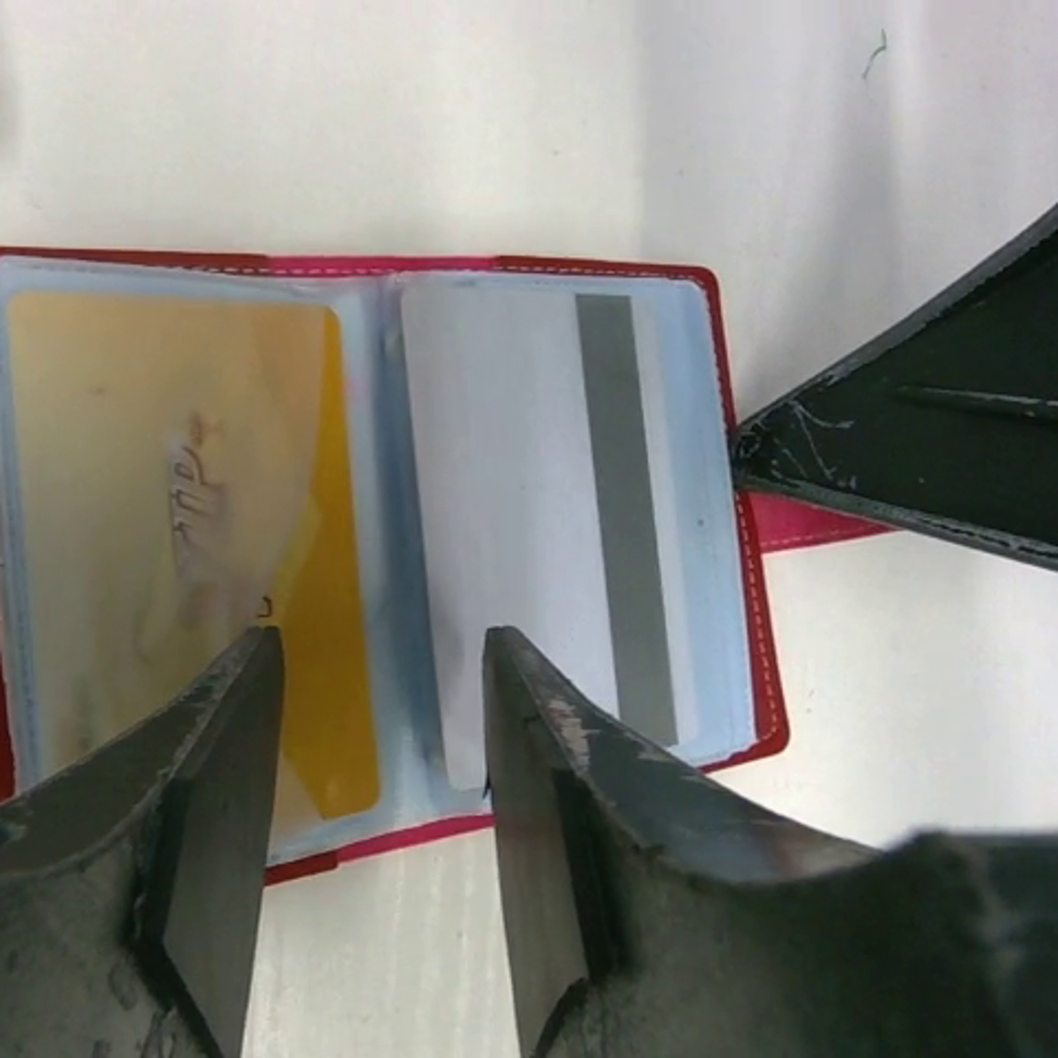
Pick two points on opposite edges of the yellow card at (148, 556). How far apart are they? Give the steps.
True span: about 5.1 cm
Edges: (25, 565), (355, 543)
Apparent span = sqrt((355 - 25)^2 + (565 - 543)^2) = 331 px
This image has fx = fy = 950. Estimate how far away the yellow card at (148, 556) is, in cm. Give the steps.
Depth = focal length * true span / apparent span = 950 * 5.1 / 331 = 14.6 cm
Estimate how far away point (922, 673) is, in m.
0.229
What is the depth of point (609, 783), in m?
0.085
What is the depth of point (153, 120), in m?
0.157
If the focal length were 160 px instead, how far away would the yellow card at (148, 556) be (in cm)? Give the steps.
Depth = focal length * true span / apparent span = 160 * 5.1 / 331 = 2.5 cm
